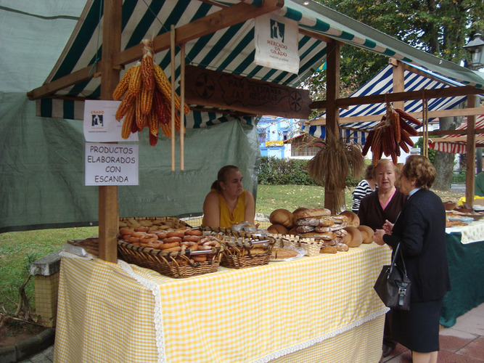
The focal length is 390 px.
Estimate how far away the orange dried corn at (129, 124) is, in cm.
235.0
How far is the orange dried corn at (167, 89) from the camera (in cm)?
224.8
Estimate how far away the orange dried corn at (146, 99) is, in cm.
222.1
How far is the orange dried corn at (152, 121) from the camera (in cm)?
232.2
